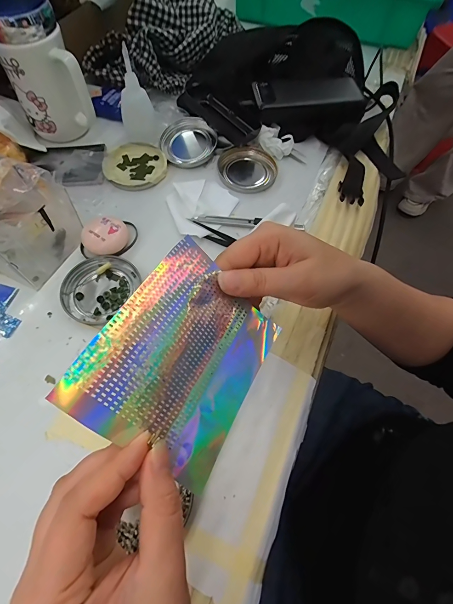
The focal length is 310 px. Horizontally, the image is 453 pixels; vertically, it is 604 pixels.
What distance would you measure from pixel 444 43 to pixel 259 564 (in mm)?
1879

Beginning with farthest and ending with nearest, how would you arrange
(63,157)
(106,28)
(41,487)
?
(106,28), (63,157), (41,487)

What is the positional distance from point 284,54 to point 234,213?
1.126 ft

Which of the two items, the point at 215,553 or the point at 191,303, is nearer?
the point at 191,303

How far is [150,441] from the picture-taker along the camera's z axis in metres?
0.17

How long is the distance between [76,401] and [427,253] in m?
1.69

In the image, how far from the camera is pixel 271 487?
0.25 meters

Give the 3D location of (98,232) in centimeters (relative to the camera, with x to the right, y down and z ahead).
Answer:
(-13.8, -7.5, 33.8)

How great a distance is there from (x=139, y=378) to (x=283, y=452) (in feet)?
0.53

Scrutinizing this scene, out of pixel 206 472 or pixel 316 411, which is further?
pixel 316 411

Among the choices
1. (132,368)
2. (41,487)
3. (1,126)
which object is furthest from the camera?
(1,126)

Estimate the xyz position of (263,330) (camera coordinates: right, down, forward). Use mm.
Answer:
(28, 21, 235)

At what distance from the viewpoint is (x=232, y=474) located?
0.844ft

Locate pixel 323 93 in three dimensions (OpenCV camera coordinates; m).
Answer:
(0.142, -0.308, 0.463)

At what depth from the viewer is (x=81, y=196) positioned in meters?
0.39

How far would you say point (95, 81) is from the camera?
479 mm

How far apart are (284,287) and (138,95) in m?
0.34

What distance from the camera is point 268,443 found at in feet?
0.89

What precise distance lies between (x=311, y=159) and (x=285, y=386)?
12.62 inches

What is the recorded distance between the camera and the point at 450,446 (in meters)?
0.21

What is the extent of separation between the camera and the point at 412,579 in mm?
197

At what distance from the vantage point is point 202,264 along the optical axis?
0.685ft
